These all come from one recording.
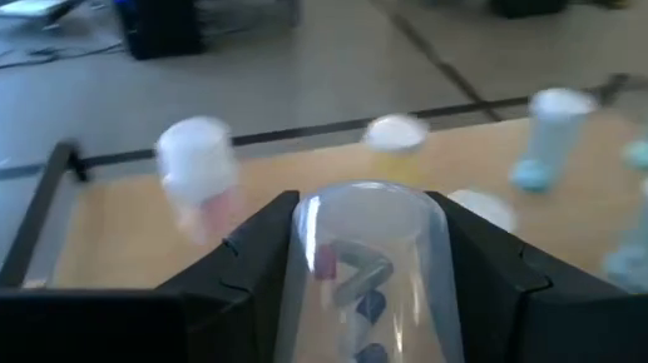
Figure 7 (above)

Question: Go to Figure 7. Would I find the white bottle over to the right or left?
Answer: left

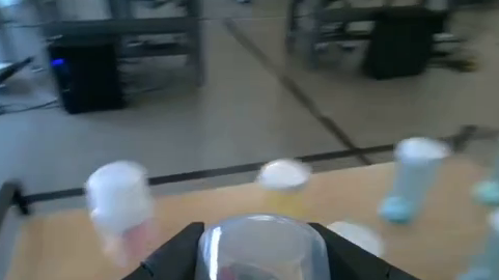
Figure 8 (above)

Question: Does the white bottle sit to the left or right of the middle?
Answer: left

